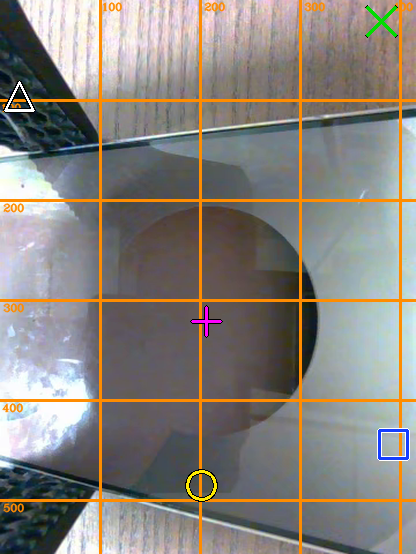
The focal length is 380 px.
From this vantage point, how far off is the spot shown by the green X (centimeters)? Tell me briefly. About 7.7 cm.
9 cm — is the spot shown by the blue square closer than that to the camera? Yep
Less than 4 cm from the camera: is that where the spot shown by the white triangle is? Nope
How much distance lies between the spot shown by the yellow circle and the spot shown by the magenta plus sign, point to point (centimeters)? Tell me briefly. approx 3.5 cm
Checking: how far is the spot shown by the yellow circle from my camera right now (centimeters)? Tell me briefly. I'd estimate 7.6 cm.
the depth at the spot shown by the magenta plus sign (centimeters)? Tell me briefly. Looks like 7.9 cm.
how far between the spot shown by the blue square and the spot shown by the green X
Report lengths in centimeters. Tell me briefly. approx 8.1 cm
